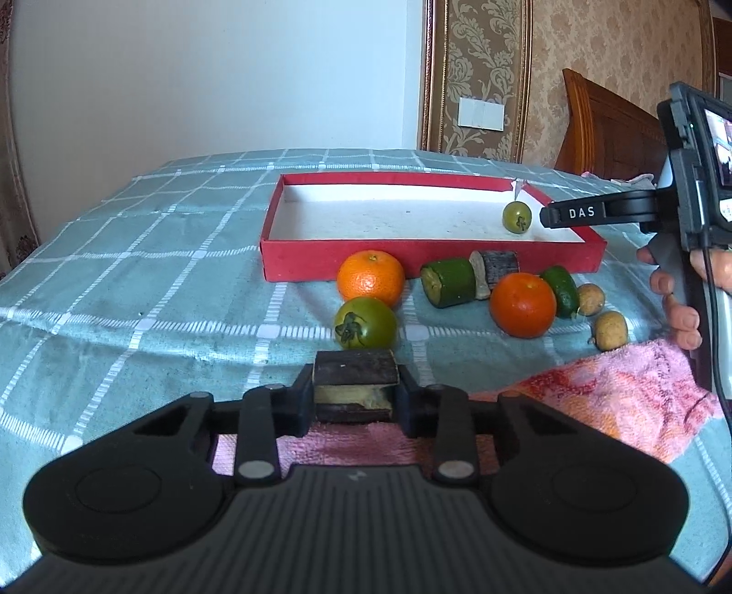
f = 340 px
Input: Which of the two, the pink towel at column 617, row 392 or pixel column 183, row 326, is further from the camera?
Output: Pixel column 183, row 326
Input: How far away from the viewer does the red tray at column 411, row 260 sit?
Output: 244 mm
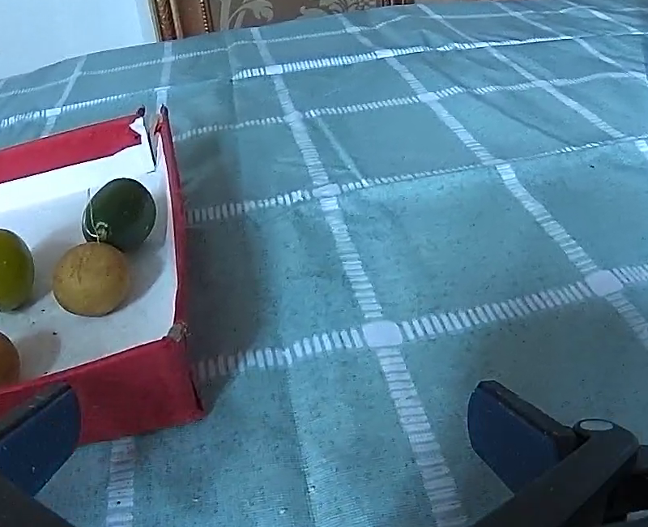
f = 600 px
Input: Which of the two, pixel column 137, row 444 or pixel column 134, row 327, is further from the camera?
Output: Pixel column 134, row 327
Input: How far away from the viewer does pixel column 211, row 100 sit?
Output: 413 mm
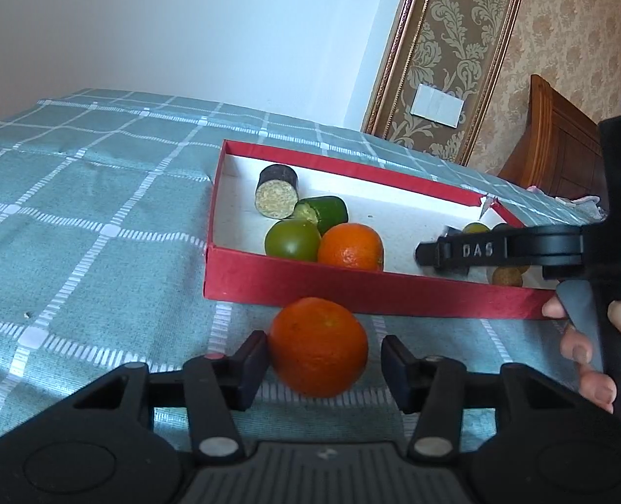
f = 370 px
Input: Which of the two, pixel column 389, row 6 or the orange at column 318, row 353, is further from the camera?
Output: Pixel column 389, row 6
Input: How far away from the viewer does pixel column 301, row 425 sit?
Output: 139 mm
